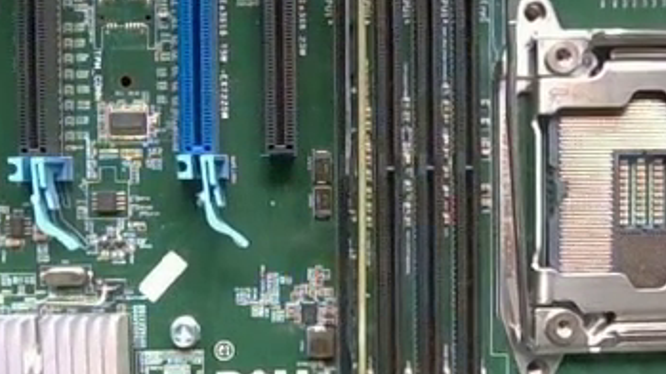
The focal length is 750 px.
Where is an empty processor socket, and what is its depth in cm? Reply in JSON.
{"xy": [644, 186], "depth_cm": 19.6}
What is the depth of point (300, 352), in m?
0.197
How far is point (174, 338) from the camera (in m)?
0.195
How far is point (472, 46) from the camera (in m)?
0.193
